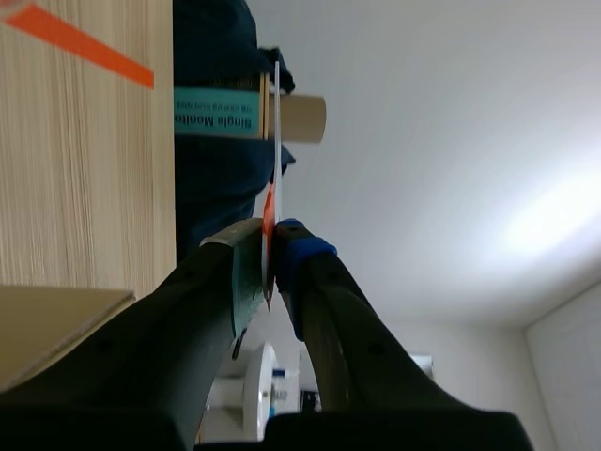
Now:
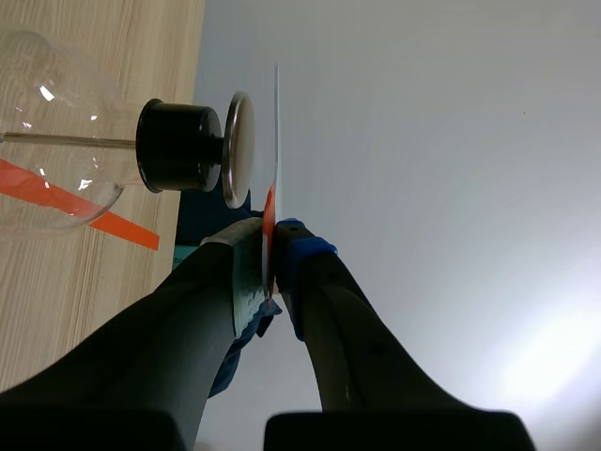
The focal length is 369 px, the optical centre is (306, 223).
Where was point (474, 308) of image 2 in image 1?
[494, 161]
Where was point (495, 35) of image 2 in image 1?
out of view
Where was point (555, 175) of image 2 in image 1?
out of view
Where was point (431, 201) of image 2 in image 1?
[465, 37]
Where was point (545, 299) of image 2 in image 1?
[572, 151]
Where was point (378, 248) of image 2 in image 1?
[399, 95]
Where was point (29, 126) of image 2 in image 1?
out of view
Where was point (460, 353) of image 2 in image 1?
[472, 206]
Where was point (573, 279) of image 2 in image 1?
out of view
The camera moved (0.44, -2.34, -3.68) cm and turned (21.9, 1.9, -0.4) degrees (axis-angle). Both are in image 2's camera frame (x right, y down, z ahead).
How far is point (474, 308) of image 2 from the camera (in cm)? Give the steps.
In image 1: (494, 161)
Lens distortion: small
Corrected for the turn = (494, 161) rotated by (-21.9, -1.9, 0.4) degrees = (480, 305)
Shift in x = 480 − 474 = 6 px, too small to triangulate
Depth ≈ 126.3 cm
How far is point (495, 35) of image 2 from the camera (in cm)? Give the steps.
In image 1: out of view, so can't triangulate
Depth ≈ 84.4 cm
